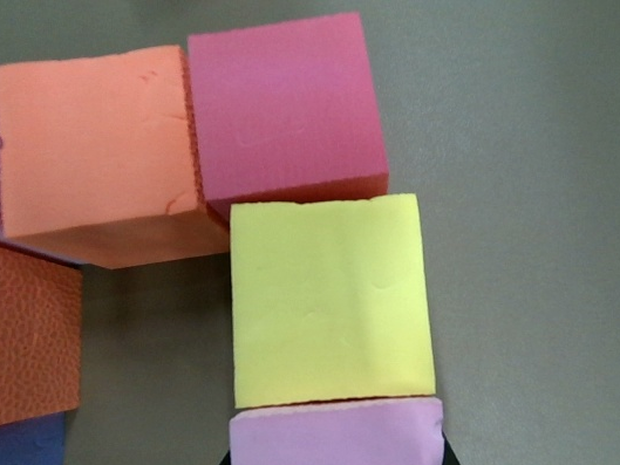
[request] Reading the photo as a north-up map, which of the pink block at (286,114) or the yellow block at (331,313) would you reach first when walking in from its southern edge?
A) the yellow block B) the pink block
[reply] A
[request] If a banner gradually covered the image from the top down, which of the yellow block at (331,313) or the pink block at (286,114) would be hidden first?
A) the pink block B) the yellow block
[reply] A
